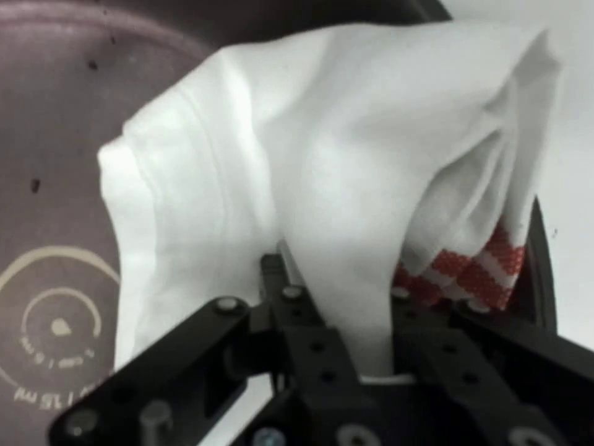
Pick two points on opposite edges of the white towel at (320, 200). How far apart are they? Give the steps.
Actual span ~ 13.9 cm
Endpoints: (107, 205), (533, 196)
Apparent span = sqrt((533 - 107)**2 + (205 - 196)**2) = 426 px
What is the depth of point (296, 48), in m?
0.147
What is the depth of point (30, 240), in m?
0.176
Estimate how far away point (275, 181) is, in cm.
15.0
